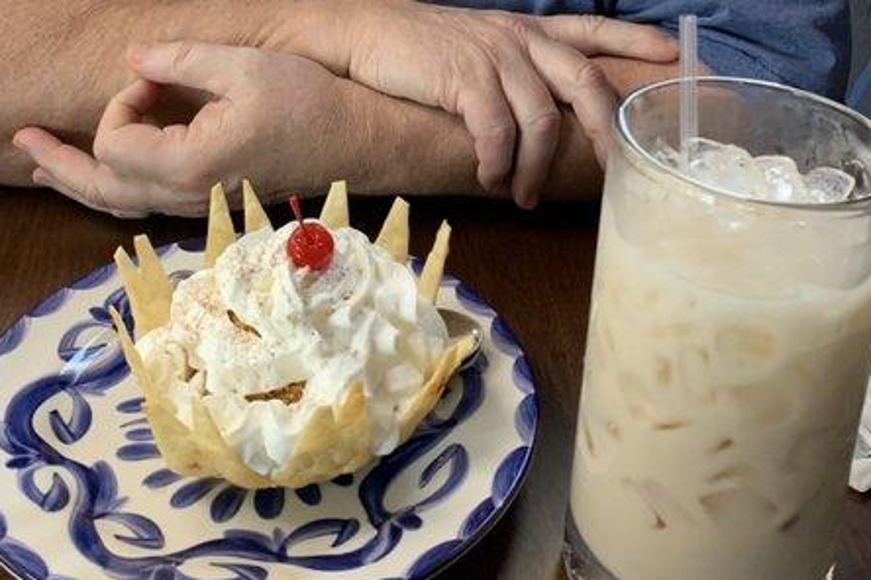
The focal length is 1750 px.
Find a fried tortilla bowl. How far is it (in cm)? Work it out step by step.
Pixel: (326, 422)
Edge pixels: (130, 367), (475, 347)
Size in pixels = √((475 − 130)² + (367 − 347)²) = 346 px
True size ≈ 11.2 cm
Depth = focal length × true size / size in pixels = 1750 × 11.2 / 346 = 56.6 cm
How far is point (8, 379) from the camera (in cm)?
63.1
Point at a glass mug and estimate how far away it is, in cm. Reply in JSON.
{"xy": [740, 373], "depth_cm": 50.0}
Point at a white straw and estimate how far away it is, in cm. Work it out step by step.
Pixel: (687, 83)
Edge pixels: (685, 167), (689, 14)
Size in pixels = √((689 − 685)² + (167 − 14)²) = 153 px
True size ≈ 4.8 cm
Depth = focal length × true size / size in pixels = 1750 × 4.8 / 153 = 54.9 cm
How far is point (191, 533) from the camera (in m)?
0.57
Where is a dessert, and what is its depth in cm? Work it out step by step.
Pixel: (287, 343)
Edge pixels: (134, 371), (471, 339)
Size in pixels = √((471 − 134)² + (371 − 339)²) = 339 px
True size ≈ 11.5 cm
Depth = focal length × true size / size in pixels = 1750 × 11.5 / 339 = 59.4 cm
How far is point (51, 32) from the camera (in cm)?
77.0
